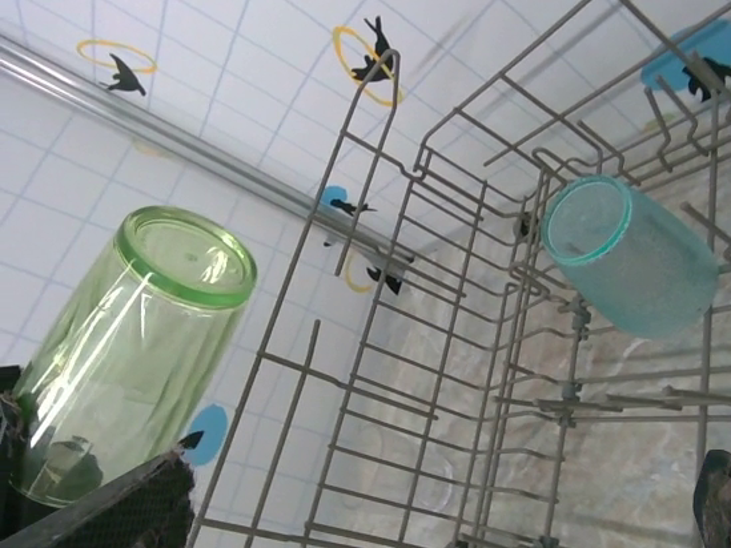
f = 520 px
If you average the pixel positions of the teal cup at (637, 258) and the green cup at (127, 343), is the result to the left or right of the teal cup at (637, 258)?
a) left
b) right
a) left
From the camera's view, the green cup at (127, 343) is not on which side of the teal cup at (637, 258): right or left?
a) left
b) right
b) right
